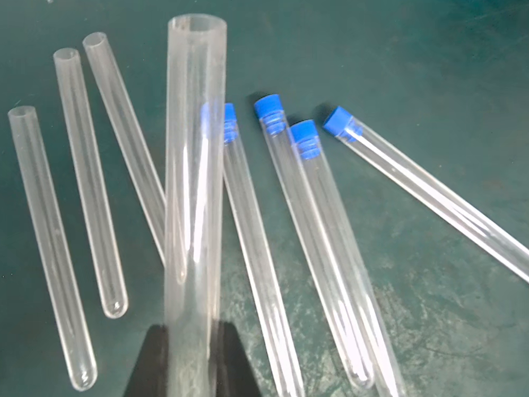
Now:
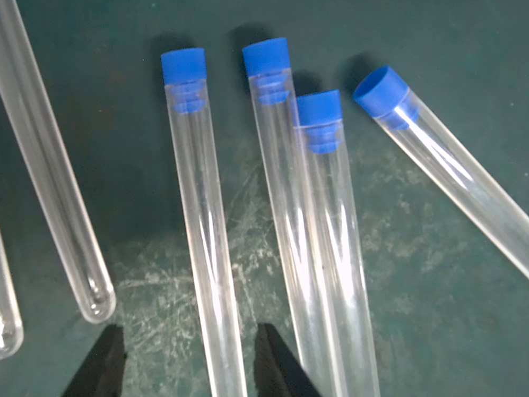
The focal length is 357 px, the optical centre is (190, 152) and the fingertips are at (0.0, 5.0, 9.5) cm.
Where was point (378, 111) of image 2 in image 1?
[336, 131]
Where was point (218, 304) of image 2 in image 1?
[262, 271]
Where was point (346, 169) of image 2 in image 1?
[327, 169]
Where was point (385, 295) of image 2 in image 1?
[372, 256]
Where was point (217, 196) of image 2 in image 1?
[252, 196]
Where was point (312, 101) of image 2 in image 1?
[298, 127]
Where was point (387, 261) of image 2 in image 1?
[368, 231]
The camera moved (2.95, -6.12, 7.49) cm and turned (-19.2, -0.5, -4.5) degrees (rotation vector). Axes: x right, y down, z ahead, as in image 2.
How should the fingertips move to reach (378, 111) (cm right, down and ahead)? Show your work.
Match in image 1: (336, 131)
Lens distortion: small
Without the rotation = (336, 131) rotated by (19.2, 0.5, 4.5) degrees = (357, 17)
Shift in y = 17 − 111 = -94 px
Pixels from centre = 17 − 152 = -135 px
Depth = (focal length × move down − pixels from centre × move ahead) ÷ shift = (357 × (-6.12) − (-135) × 7.49) ÷ (-94) = (-2184.84 − (-1011.15)) ÷ (-94) = -1173.69 ÷ (-94) = 12.5 cm
Right of the camera = (x − centre x) × depth ÷ focal length = (378 − 190) × 12.5 ÷ 357 = 6.6 cm
Down from the camera = (y − centre y) × depth ÷ focal length = (111 − 152) × 12.5 ÷ 357 = -1.4 cm
From the fingertips = (right, down, depth) − fingertips = (6.6, -1.4, 12.5) − (0.0, 5.0, 9.5) = (6.6, -6.4, 3.0) cm
Would the fingertips close on that exact spot? no
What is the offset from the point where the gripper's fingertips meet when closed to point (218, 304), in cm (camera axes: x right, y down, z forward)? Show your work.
Match in image 1: (262, 271)
Lens distortion: small
Without the rotation = (262, 271) rotated by (19.2, 0.5, 4.5) degrees = (257, 152)
Shift in y = 152 − 304 = -152 px
Pixels from centre = 152 − 152 = 0 px
Depth = (focal length × move down − pixels from centre × move ahead) ÷ shift = (357 × (-6.12) − 0 × 7.49) ÷ (-152) = (-2184.84 − 0) ÷ (-152) = -2184.84 ÷ (-152) = 14.4 cm
Right of the camera ≈ 1.1 cm
Down from the camera ≈ 5.7 cm
From the fingertips = (right, down, depth) − fingertips = (1.1, 5.7, 14.4) − (0.0, 5.0, 9.5) = (1.1, 0.7, 4.9) cm
Would the fingertips close on that exact spot? no
